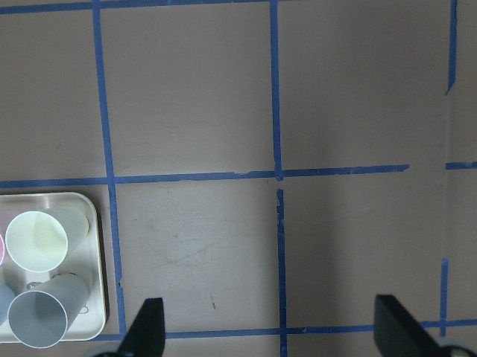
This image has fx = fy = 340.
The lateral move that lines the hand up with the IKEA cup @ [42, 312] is 27.7 centimetres left.
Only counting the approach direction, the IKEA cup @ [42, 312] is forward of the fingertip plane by 28.4 centimetres.
